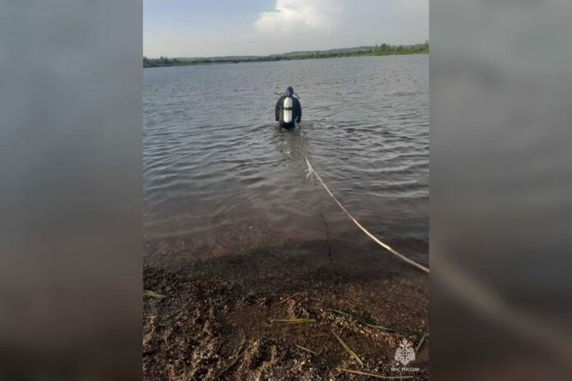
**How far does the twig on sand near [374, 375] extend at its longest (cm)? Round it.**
Around 33 cm long.

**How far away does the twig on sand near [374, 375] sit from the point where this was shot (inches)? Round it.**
Somewhere near 75 in.

